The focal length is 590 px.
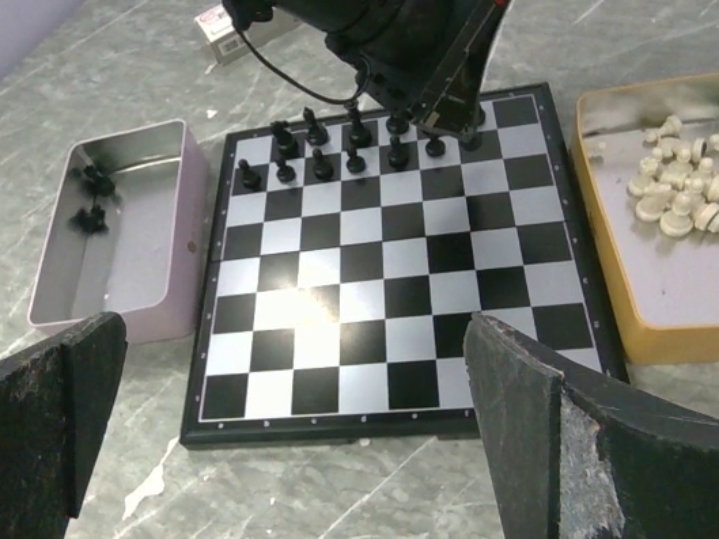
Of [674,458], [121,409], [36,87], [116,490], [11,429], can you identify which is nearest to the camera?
[674,458]

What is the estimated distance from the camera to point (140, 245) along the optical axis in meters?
0.502

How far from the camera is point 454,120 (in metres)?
0.394

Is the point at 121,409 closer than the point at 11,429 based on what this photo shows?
No

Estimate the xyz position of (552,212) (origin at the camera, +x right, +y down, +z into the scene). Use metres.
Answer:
(0.135, -0.040, 0.425)

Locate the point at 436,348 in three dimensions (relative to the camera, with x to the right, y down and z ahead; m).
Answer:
(0.049, 0.051, 0.387)

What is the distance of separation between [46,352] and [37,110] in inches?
25.54

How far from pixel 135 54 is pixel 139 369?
0.407m

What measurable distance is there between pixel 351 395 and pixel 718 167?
302 millimetres

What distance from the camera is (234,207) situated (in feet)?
1.588

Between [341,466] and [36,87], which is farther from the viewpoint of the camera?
[36,87]

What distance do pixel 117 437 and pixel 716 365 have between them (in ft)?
1.291

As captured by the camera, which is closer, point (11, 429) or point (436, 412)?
point (11, 429)

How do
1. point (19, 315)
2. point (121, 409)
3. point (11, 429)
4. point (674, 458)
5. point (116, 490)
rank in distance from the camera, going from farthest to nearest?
point (19, 315)
point (121, 409)
point (116, 490)
point (11, 429)
point (674, 458)

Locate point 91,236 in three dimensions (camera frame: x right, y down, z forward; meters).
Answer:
(-0.244, -0.030, 0.519)

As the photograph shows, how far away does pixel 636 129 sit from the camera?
466 millimetres

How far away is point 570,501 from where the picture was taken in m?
0.091

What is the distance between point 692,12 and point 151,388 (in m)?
0.549

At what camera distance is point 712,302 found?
385mm

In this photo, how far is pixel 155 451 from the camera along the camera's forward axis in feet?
1.317

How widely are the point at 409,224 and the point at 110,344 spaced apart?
0.323 metres

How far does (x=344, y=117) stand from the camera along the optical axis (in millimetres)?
516

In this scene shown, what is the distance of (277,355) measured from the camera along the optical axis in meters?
0.405
